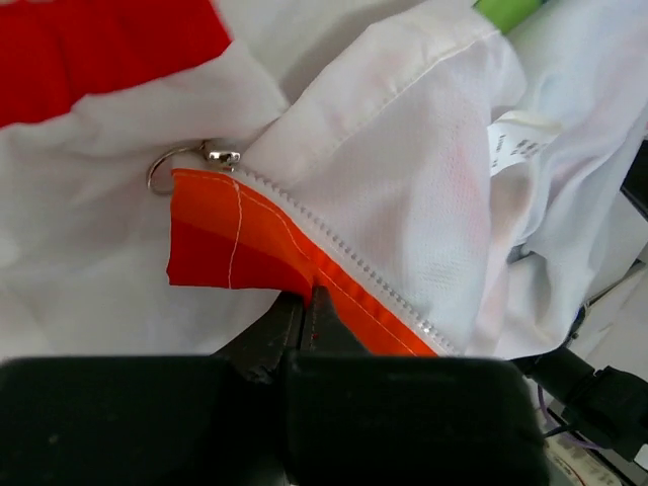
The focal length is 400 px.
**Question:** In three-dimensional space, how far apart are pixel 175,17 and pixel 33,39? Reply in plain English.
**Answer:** roughly 34 millimeters

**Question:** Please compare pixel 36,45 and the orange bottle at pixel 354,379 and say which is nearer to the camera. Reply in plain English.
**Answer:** I don't see an orange bottle.

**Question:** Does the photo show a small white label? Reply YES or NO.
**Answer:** YES.

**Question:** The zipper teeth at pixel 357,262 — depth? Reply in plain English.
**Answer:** Around 143 millimeters.

